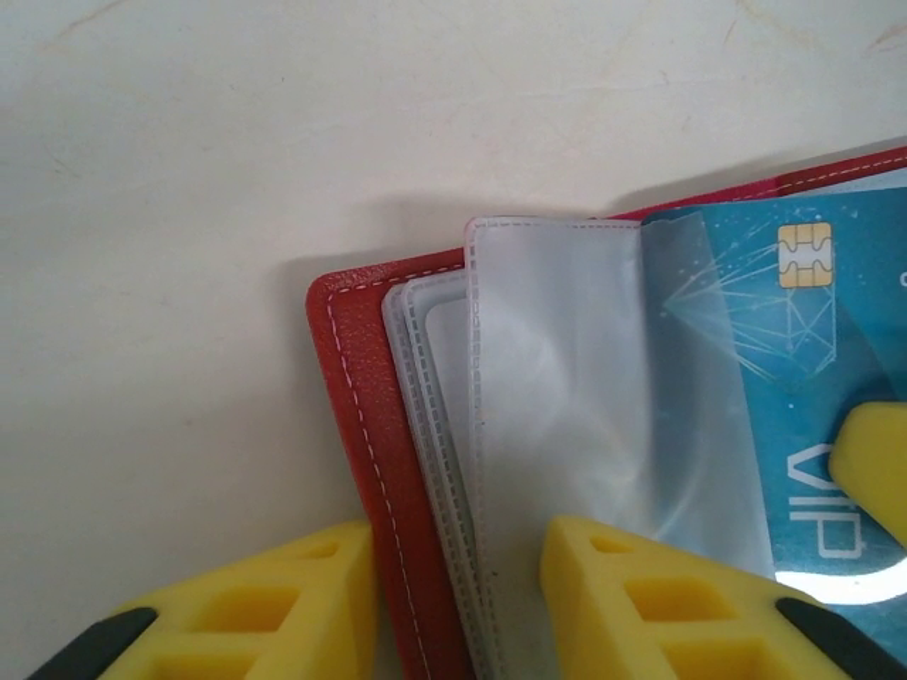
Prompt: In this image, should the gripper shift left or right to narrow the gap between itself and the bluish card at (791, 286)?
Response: right

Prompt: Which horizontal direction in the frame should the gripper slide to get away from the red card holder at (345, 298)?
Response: right

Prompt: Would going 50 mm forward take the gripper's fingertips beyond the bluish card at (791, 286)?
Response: yes

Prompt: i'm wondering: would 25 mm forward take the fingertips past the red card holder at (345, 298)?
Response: yes

